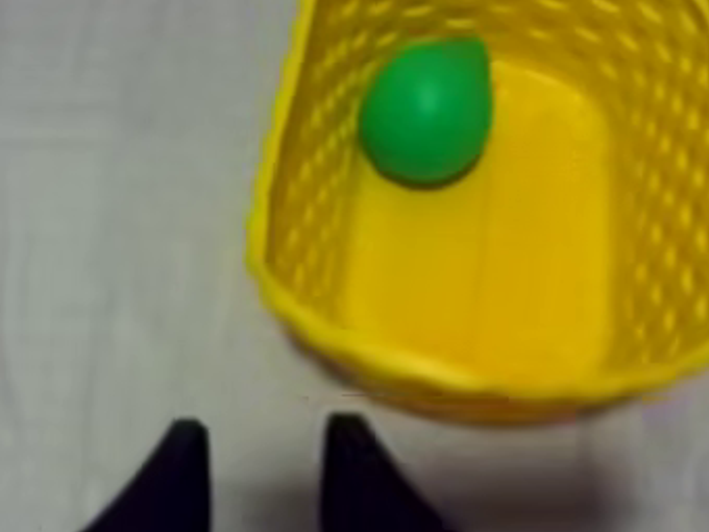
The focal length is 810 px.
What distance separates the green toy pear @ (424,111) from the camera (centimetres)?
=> Around 35.5 centimetres.
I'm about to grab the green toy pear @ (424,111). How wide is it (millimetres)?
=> Something like 61 millimetres.
